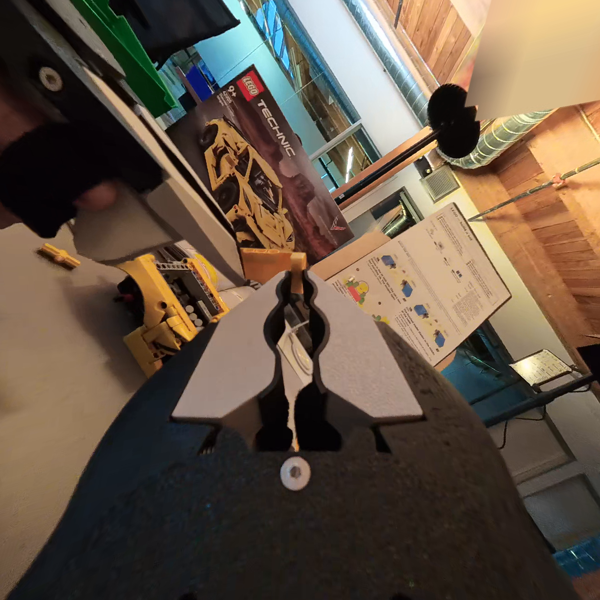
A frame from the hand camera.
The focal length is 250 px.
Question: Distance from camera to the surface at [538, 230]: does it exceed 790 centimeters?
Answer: no

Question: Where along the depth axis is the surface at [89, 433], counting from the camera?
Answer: It's roughly 15.6 centimeters from the lens.

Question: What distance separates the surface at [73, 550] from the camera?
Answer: 4.3 centimeters, roughly.

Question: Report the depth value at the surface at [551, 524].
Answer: I'd estimate 379.2 centimeters.

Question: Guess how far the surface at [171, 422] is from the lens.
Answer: Close to 6.3 centimeters.

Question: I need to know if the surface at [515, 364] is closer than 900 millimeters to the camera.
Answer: no

